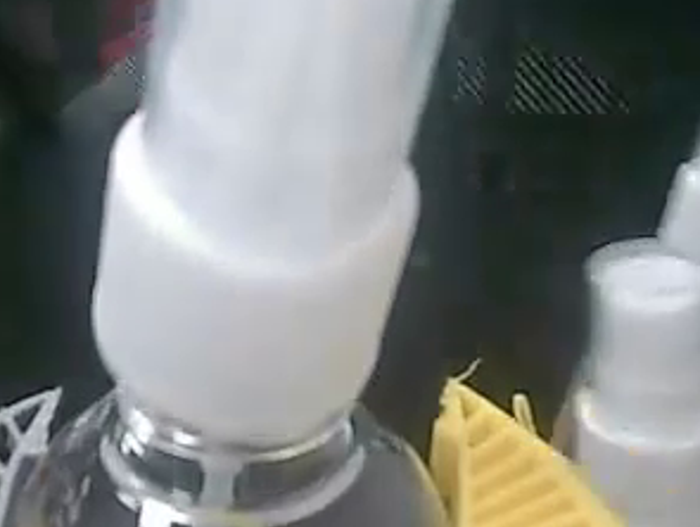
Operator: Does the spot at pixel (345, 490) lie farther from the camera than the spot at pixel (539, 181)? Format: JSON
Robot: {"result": false}
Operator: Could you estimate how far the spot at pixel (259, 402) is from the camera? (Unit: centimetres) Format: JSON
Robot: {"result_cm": 8.6}
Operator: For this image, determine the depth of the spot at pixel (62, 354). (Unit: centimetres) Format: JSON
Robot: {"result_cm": 40.4}
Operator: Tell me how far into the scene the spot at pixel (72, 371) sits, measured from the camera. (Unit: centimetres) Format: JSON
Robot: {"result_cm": 39.4}
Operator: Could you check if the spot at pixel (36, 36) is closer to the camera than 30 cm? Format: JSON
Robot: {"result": false}
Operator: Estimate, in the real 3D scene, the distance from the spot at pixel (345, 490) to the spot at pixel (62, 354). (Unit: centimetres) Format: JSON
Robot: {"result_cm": 32.8}
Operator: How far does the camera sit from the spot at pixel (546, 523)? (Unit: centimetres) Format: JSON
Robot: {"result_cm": 10.4}
